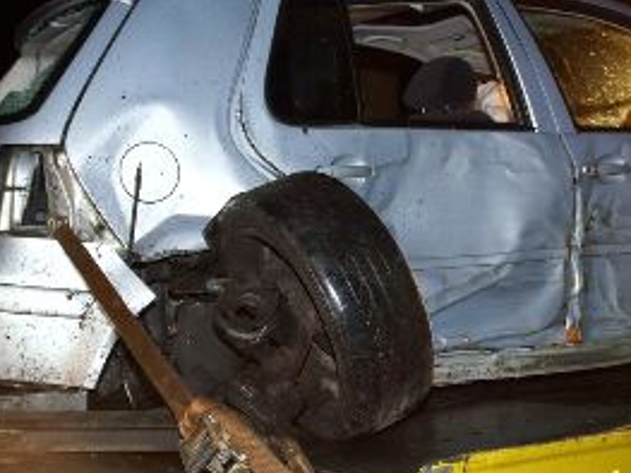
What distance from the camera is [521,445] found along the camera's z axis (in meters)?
2.82

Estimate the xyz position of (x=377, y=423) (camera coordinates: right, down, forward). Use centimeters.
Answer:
(15, 44, 280)

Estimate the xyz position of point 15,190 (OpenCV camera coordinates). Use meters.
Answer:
(-0.77, -0.12, 3.03)

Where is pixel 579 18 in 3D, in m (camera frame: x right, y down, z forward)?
(0.89, -0.74, 4.02)

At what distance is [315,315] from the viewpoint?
9.24 ft

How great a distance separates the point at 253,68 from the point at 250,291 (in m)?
0.65

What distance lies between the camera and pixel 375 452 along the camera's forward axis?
2991 mm

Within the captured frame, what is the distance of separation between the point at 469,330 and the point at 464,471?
35.7 inches

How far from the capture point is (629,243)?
3776mm

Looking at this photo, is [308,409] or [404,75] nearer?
[308,409]

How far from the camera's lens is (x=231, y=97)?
313 centimetres

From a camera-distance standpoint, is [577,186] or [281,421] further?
[577,186]

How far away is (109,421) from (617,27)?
7.61 ft

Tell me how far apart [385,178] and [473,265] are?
1.32ft

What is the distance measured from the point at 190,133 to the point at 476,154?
33.9 inches

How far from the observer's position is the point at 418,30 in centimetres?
459

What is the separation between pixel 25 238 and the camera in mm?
2997

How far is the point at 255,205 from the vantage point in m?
2.85

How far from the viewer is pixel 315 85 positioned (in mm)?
3305

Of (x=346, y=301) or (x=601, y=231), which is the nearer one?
(x=346, y=301)

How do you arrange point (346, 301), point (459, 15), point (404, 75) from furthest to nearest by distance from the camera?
point (404, 75) > point (459, 15) > point (346, 301)

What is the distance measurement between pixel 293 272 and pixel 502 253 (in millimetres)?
900

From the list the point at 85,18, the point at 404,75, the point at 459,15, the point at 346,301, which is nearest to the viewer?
the point at 346,301
